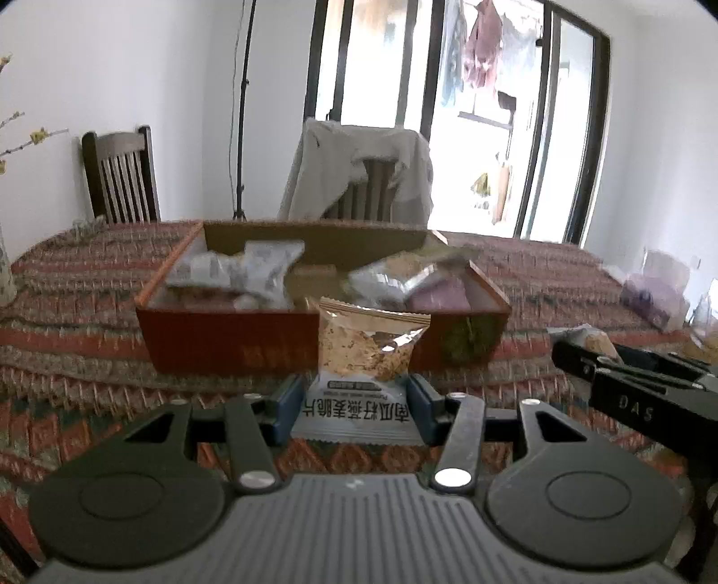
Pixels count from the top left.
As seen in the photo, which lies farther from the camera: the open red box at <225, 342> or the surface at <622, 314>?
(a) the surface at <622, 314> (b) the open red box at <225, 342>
(a)
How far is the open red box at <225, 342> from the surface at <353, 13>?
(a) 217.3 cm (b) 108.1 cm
(a)
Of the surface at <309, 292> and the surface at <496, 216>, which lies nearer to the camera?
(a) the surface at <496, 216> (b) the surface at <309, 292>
(b)
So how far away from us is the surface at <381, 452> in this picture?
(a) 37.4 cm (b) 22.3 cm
(b)
